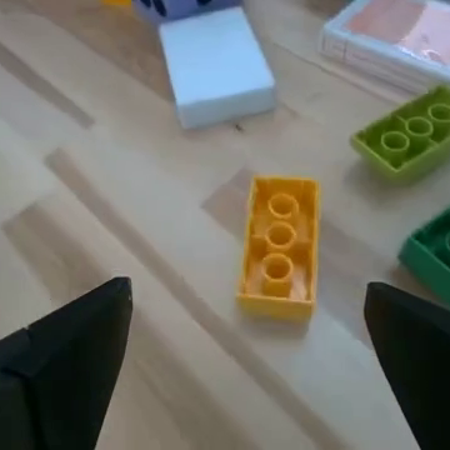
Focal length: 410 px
(1) How far must the fingertips go to be at the pink-faced card at pixel (414, 33), in cm?
Solution: 22.8 centimetres.
(2) Which way is the flat white card at pixel (214, 65) from the hand, and how far along each of the hand's axes, in cm?
Solution: 1.0 centimetres left, 6.0 centimetres up, 17.6 centimetres forward.
(3) How long is a straight line from the fingertips to the yellow brick at pixel (279, 244), in cm?
Solution: 7.7 centimetres.
